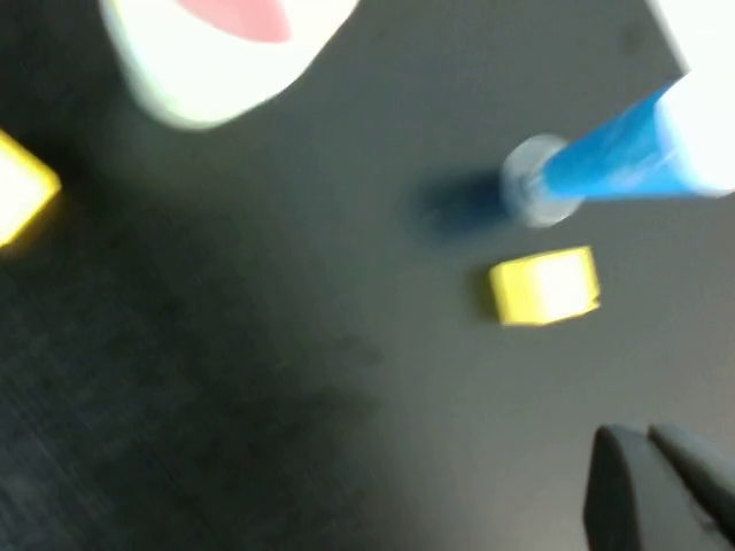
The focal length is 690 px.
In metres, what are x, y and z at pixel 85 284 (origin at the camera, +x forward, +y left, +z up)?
(0.325, 0.127, 0.000)

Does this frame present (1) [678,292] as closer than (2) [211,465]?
No

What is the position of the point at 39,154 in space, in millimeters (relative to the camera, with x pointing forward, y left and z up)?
(321, 146, 59)

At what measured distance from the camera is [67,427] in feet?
1.047

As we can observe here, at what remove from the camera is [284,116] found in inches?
14.31

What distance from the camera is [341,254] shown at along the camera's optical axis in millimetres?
373

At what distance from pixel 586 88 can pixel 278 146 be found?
208 mm

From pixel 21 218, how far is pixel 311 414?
0.166 metres

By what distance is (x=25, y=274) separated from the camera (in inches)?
12.49

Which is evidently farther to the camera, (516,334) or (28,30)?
(516,334)

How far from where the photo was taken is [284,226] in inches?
14.24

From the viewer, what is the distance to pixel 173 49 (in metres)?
0.283

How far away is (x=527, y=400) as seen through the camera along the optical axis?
0.411 metres

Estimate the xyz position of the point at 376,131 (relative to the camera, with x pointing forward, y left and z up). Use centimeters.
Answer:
(38.2, -1.0, 8.4)

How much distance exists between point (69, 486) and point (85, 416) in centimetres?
3.2

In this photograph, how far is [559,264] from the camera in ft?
1.267

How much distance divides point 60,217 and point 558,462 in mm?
306

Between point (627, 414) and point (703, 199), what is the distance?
6.27 inches

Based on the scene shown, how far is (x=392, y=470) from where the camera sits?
376mm

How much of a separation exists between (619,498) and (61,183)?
29.7 centimetres
